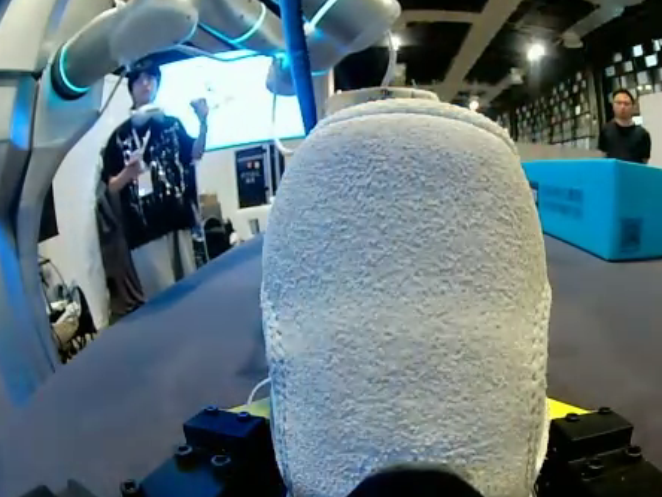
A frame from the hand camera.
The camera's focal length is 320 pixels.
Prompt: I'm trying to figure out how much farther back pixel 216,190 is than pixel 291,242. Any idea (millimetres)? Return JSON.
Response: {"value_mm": 4306}

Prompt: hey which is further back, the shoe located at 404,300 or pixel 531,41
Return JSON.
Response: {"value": "pixel 531,41"}

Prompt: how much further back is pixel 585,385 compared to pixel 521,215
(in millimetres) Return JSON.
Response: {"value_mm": 57}

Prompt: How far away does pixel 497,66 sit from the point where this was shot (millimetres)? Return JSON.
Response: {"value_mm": 5569}

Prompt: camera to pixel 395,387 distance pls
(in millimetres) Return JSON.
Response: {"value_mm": 57}

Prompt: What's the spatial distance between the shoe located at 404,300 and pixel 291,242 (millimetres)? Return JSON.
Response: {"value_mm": 29}

